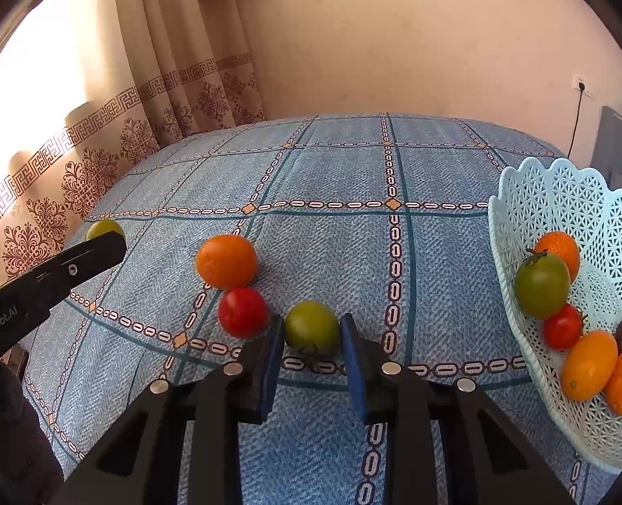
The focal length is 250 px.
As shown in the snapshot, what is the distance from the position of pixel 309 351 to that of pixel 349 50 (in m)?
1.063

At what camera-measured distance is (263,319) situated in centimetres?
13.3

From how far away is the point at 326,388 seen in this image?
11.2 centimetres

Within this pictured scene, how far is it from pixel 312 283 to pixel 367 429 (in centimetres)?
9.5

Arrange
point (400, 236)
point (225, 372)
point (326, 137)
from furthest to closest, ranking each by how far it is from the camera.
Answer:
point (326, 137) > point (400, 236) > point (225, 372)

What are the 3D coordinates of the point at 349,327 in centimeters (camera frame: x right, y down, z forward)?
(1.7, 3.3, 10.7)

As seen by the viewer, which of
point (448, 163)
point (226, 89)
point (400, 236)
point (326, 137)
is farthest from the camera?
point (226, 89)

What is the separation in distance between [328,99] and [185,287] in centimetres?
102.8

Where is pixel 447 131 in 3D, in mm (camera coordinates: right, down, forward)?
(198, -178, 292)

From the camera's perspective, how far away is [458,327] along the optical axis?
11.7 cm

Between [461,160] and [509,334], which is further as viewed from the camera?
[461,160]

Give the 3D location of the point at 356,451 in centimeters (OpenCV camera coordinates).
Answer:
(2.1, 9.1, 8.7)

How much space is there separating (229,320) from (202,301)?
0.048 metres

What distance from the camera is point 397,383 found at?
69mm

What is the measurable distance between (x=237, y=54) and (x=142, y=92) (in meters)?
0.534

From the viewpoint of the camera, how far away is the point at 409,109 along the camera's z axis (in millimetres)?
860

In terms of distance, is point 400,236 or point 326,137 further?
point 326,137

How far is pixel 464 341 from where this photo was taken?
0.364 feet

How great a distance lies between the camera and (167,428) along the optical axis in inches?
1.96

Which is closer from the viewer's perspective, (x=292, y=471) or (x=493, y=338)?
(x=292, y=471)

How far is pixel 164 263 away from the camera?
19.5cm

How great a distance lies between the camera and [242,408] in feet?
0.211

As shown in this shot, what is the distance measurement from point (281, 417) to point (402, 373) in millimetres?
68
